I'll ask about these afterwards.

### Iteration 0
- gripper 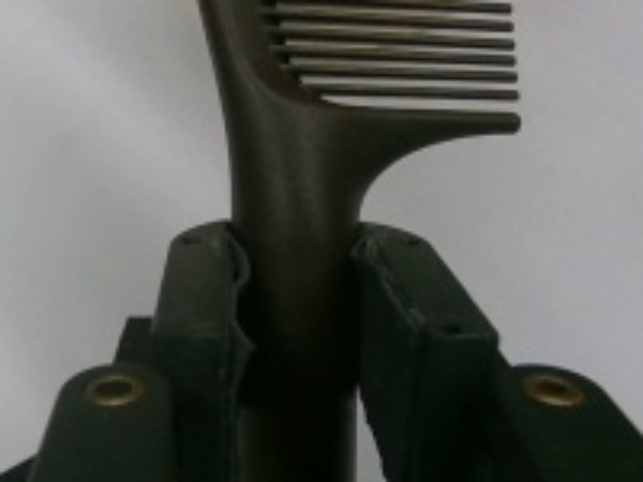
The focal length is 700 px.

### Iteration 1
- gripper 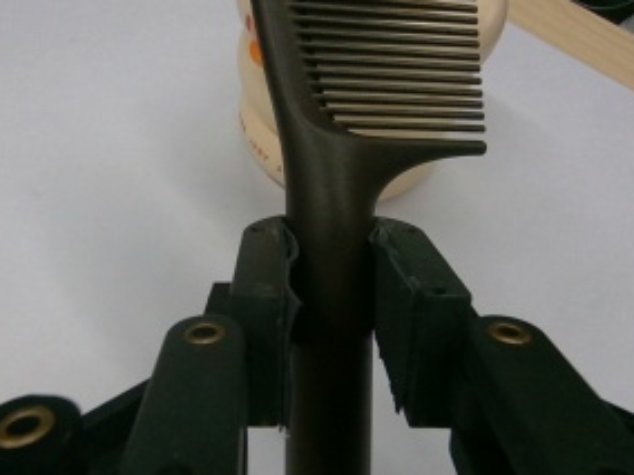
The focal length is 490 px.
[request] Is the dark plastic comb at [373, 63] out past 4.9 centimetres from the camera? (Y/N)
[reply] Y
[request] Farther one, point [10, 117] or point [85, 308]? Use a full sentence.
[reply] Comparing point [85, 308] and point [10, 117], the more distant object is point [10, 117].
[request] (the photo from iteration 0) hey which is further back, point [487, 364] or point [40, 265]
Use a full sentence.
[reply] Given point [487, 364] and point [40, 265], the farther one from the lens is point [40, 265].
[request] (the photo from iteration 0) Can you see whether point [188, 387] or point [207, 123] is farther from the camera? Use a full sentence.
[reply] Of the two, point [188, 387] and point [207, 123], the farther is point [207, 123].
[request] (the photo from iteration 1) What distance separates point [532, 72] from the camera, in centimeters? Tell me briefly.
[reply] The range from the camera to point [532, 72] is 30 centimetres.
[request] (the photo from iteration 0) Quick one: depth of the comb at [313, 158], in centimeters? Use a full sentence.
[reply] The picture puts the comb at [313, 158] at a depth of 8 centimetres.
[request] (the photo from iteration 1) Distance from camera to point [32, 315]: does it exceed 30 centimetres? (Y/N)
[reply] N
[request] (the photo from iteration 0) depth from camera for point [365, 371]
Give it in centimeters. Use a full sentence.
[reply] The distance between the camera and point [365, 371] comes out to 8 centimetres.
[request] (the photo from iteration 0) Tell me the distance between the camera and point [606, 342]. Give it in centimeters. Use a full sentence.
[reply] Relative to the camera, point [606, 342] sits at a depth of 20 centimetres.
